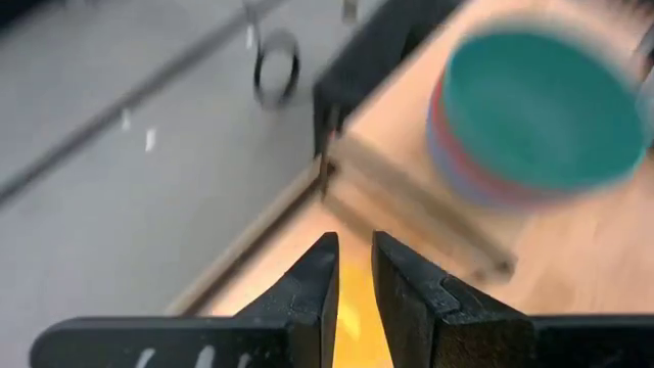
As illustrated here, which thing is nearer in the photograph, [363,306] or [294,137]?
[363,306]

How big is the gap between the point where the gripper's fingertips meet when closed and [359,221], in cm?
35.3

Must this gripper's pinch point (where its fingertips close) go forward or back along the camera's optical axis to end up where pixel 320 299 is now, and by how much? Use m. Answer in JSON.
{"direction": "back", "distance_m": 0.048}

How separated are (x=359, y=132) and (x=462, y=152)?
0.448ft

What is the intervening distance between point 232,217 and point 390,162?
1.125 m

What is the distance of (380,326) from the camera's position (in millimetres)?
406

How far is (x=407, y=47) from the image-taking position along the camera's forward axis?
61.2 centimetres

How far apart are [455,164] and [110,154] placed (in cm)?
157.9

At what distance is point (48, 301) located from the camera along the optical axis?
1195 mm

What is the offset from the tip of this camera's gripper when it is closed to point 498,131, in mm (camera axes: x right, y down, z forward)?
(130, -66, 166)

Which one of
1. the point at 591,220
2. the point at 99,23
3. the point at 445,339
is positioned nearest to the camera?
the point at 445,339

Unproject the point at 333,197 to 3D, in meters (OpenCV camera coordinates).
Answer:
(0.005, 0.014, 0.472)

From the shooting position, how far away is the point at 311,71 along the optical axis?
1.626 meters

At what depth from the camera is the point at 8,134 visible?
1.442 m

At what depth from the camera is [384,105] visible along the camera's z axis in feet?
1.183

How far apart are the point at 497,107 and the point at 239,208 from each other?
1.203 m

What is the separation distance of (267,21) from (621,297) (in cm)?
180.3

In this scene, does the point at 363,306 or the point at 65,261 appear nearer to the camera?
the point at 363,306

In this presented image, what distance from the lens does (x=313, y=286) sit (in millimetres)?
66

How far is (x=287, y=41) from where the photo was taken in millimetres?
1478

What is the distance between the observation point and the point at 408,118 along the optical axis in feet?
1.160

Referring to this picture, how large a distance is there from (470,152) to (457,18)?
27.8 centimetres

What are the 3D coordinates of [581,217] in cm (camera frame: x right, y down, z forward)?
(36.8, 4.3, 47.8)

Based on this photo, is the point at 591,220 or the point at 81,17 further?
the point at 81,17

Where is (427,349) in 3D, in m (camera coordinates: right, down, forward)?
(0.018, 0.030, 0.062)

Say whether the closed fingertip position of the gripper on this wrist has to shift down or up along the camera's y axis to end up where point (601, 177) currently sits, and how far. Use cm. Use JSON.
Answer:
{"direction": "up", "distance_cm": 2.6}

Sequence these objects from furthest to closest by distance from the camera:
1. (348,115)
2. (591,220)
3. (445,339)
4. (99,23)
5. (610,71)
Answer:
(99,23)
(348,115)
(591,220)
(610,71)
(445,339)
